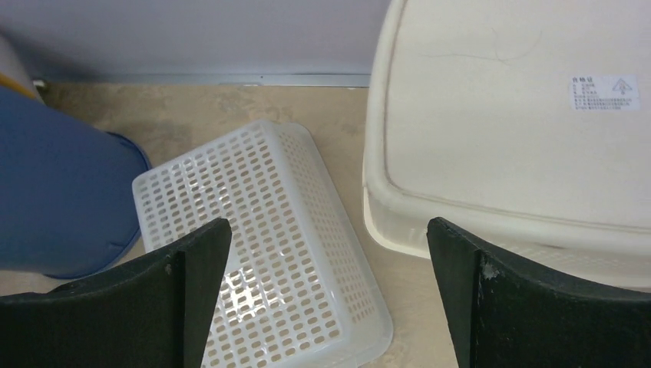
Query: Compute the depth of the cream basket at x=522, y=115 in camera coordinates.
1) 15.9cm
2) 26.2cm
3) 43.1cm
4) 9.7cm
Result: 2
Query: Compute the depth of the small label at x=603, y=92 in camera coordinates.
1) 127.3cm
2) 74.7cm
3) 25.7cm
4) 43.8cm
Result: 3
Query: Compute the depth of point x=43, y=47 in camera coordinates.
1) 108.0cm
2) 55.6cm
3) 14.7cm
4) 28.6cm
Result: 2
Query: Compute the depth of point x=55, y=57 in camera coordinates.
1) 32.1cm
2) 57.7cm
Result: 2
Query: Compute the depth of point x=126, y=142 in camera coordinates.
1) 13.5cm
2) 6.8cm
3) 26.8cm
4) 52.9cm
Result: 4
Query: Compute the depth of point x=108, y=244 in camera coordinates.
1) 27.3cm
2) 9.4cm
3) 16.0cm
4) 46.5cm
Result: 4
